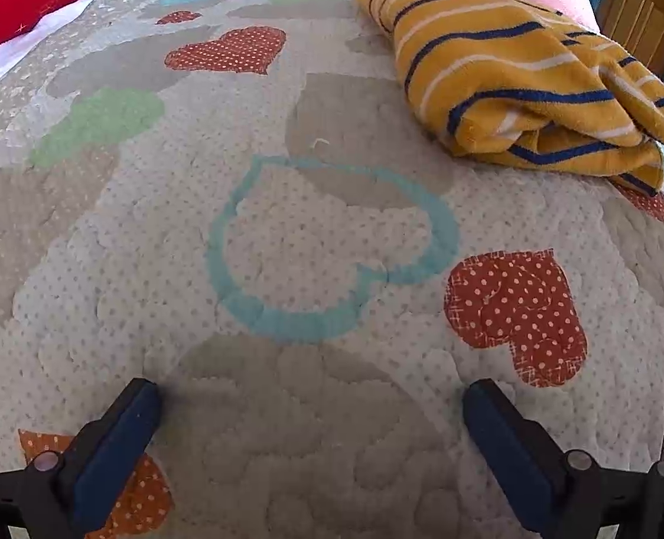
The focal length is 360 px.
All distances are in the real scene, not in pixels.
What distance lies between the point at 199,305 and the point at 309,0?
1.113 ft

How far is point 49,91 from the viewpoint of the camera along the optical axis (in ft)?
0.66

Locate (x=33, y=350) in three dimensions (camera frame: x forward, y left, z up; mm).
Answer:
(96, 107, -29)

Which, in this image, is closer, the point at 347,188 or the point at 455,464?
the point at 455,464

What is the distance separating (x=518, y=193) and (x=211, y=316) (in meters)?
0.14

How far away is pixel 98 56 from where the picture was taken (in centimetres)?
22.8

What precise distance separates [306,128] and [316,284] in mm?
89

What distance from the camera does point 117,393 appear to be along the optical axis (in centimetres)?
9.4

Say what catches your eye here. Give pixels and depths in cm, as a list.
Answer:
- heart-patterned quilt [315, 246]: 12.7 cm

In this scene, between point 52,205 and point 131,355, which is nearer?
point 131,355

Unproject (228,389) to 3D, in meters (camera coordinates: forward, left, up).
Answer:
(0.098, 0.030, -0.035)

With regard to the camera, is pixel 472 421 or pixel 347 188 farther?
pixel 347 188

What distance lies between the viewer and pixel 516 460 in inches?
2.80

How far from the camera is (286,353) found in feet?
0.34

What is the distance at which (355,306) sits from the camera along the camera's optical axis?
115mm

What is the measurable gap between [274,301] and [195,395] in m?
0.04

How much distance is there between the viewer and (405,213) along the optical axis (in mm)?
138

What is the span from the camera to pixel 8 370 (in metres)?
0.09
